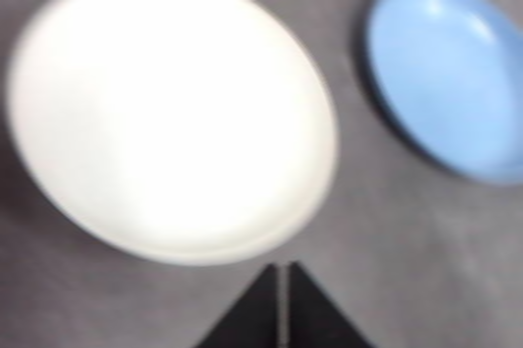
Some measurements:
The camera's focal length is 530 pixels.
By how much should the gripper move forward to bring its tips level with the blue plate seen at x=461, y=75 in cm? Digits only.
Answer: 37.5
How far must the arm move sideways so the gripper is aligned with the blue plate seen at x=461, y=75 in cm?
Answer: 16.0 right
